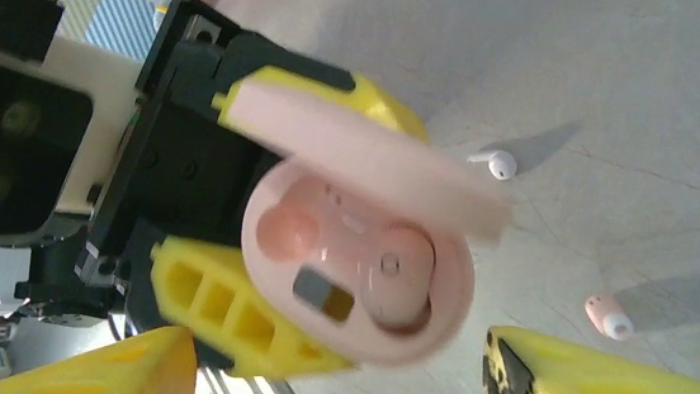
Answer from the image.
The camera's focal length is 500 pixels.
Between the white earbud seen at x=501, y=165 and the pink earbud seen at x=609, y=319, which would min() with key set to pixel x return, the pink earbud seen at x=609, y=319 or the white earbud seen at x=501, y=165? the white earbud
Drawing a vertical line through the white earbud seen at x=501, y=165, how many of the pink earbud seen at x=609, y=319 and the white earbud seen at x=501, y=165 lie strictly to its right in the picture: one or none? one
